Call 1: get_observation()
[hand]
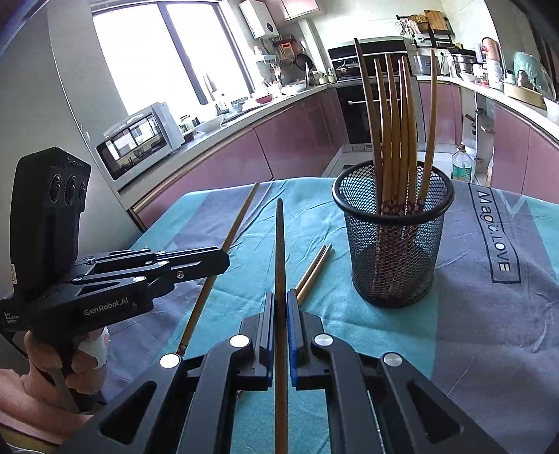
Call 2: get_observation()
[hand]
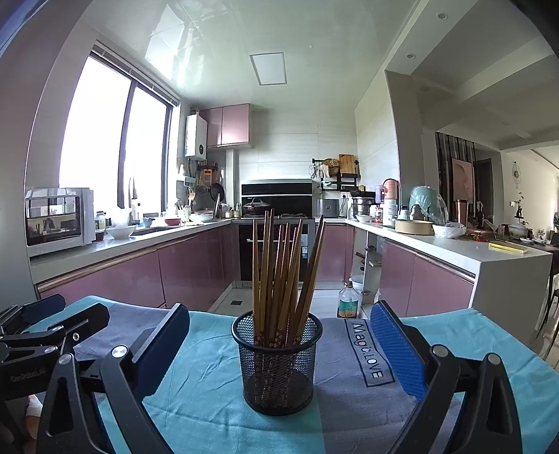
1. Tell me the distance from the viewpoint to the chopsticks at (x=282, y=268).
0.256 m
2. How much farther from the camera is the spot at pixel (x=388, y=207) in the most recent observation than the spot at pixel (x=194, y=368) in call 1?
1.545 m
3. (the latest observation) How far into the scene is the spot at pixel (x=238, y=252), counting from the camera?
2.373 m
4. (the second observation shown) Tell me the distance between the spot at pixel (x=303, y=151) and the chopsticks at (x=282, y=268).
2.730 m
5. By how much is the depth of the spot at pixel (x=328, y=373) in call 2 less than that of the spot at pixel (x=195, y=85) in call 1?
1.178 m
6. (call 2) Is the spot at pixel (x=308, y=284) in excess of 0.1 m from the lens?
Yep
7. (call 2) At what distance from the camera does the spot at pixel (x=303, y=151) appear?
2.768 m
